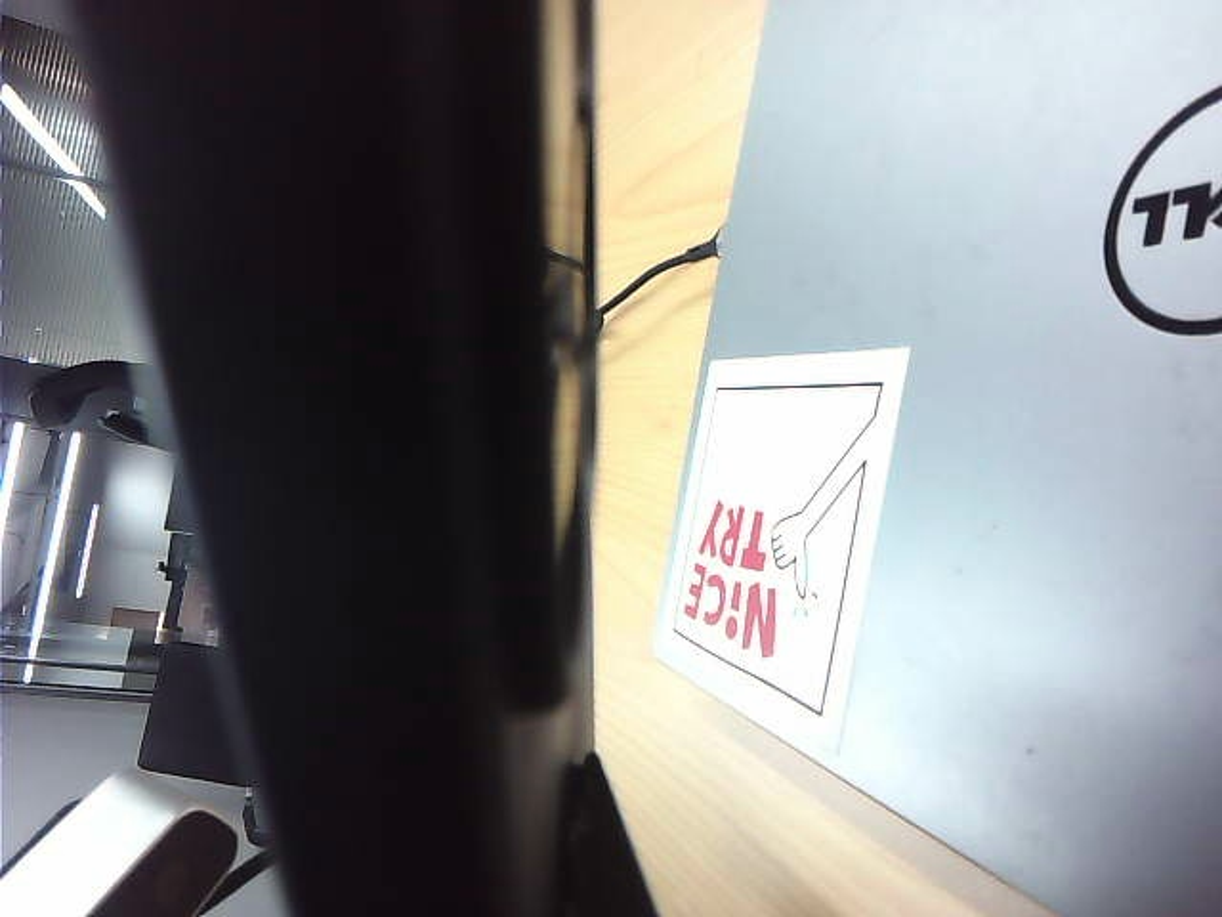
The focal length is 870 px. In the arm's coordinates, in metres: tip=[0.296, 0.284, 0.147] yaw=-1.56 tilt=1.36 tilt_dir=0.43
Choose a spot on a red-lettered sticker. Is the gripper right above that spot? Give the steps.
Red-lettered sticker: at (783, 545)
Spot straight below the gripper: (1119, 860)
Offset right in the picture ~ -0.067 m
Offset up in the picture ~ 0.080 m
Picture right, in the arm's axes = (cos(yaw), sin(yaw)) = (cos(-1.56), sin(-1.56)) = (0.011, -1.000)
Picture up, in the arm's axes = (-sin(yaw), cos(yaw)) = (1.000, 0.011)
Move = offset right * picture right + offset up * picture up = -0.067 * (0.011, -1.000) + 0.080 * (1.000, 0.011) = (0.079, 0.068) m
New position = tip + move = (0.296, 0.284) + (0.079, 0.068) = (0.375, 0.352) m
Length of the move = sqrt(0.079**2 + 0.068**2) = 0.104 m
Lined up (within 0.02 m)? 0.104 >= 0.02, so no
